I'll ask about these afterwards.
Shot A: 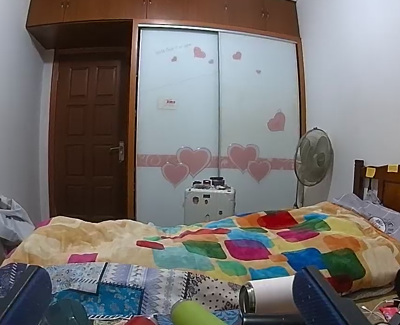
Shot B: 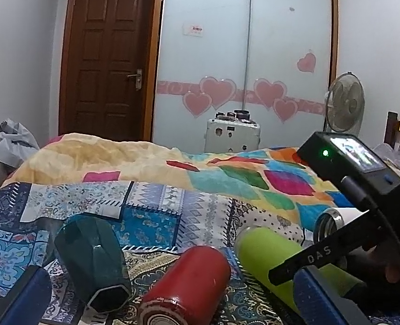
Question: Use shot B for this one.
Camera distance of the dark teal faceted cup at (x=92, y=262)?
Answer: 0.25 meters

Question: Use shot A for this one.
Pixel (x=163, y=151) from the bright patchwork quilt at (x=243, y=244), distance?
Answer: 1.47 meters

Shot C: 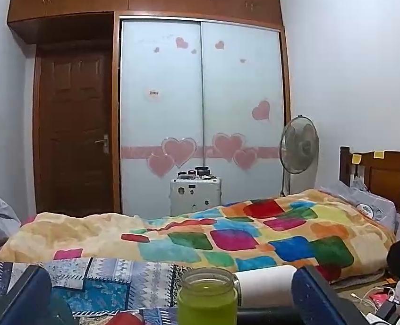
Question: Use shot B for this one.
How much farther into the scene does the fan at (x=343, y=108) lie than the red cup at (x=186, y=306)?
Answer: 1.60 meters

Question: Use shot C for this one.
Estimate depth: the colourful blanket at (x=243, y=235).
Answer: 1.06 meters

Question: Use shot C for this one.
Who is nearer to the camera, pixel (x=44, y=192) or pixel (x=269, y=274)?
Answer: pixel (x=269, y=274)

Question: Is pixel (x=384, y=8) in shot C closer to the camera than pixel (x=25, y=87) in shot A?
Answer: yes

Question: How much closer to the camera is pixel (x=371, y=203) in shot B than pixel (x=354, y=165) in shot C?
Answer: 1.54 meters

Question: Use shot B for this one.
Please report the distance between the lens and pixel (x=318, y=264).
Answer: 0.20 meters

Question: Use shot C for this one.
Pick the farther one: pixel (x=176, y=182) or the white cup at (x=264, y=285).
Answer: pixel (x=176, y=182)

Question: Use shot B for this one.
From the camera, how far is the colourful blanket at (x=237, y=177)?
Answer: 0.80 meters

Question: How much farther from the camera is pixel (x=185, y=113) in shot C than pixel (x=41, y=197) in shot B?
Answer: 1.78 meters

